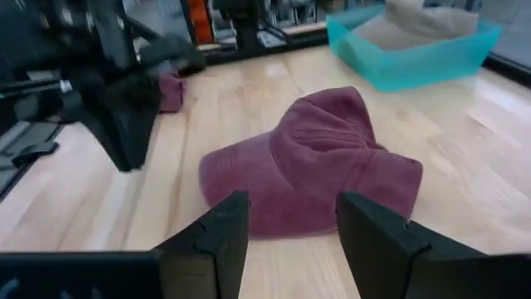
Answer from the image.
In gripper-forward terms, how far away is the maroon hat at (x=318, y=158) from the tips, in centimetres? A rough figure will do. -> ~12 cm
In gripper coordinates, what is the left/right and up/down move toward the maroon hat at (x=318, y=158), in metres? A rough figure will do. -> 0.03 m right, 0.03 m down
